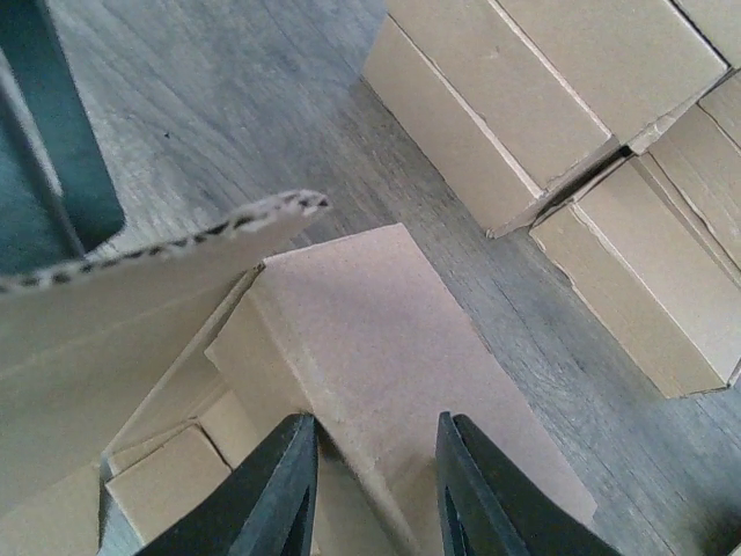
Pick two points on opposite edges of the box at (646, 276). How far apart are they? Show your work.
Physical span ≈ 17.4 cm
Endpoints: (583, 197), (731, 382)
Span in pixels = √((731 − 583)² + (382 − 197)²) = 237 px
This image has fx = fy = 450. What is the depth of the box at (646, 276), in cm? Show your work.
Depth = focal length × physical span / span in pixels = 450 × 17.4 / 237 = 33.0 cm
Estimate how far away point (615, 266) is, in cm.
34.4
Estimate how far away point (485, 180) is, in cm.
34.3
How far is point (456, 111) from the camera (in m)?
0.332
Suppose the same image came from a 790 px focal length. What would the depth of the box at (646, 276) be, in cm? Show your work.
Depth = focal length × physical span / span in pixels = 790 × 17.4 / 237 = 58.0 cm
